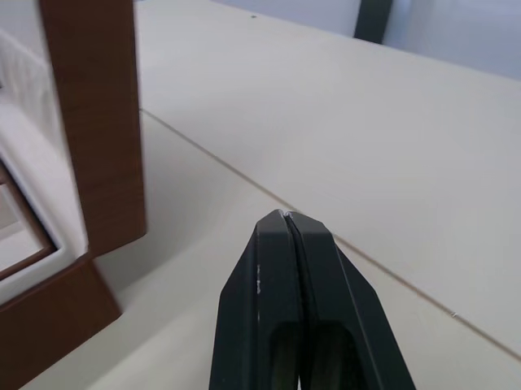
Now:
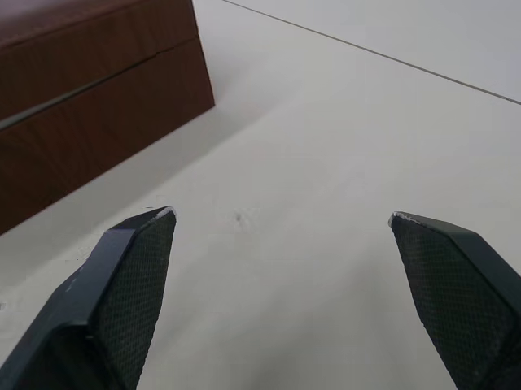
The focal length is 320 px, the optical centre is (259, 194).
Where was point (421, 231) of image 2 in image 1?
on the gripper
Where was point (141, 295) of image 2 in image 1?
on the gripper
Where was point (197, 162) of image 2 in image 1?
out of view
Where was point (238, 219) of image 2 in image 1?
out of view
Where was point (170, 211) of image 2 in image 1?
on the gripper
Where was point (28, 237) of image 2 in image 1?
out of view
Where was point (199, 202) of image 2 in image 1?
out of view
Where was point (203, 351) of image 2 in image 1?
out of view
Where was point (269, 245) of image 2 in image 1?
out of view
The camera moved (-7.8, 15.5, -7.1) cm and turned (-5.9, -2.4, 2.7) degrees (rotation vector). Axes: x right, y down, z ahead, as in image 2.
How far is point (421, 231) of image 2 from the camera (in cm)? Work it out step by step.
Match in image 1: it moves with the camera, so can't triangulate
Depth by eye ≈ 8.4 cm
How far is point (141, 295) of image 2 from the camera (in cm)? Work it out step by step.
Match in image 1: it moves with the camera, so can't triangulate
Depth by eye ≈ 7.2 cm
